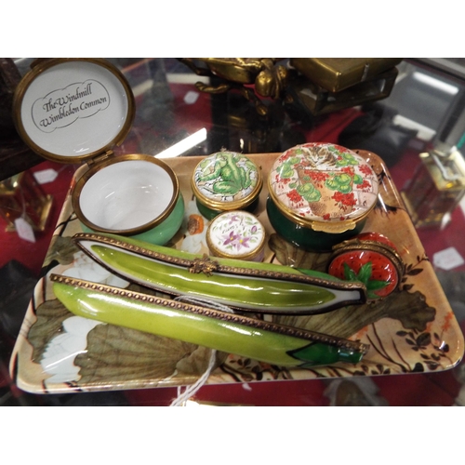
(1) Work out how far the round enamel trinket box @ (90, 139) is from the camera's viewpoint. (Unit: mm) Digits only.
Solution: 269
(2) Quick one: depth of the beaded gold edging @ (212, 312), in mm? Digits only.
Solution: 222
(3) Taking 100 mm as the threshold, is the tomato shaped enamel box @ (368, 263) beyond it from the camera? Yes or no?
Solution: yes
(4) Now find how far the red floral enamel lid @ (323, 186) is from the gold rimmed lid @ (73, 108). (Unit: mm) Digits only.
Solution: 126
(5) Need depth of the red floral enamel lid @ (323, 186) from the camera. (Unit: mm) Digits only.
Solution: 244
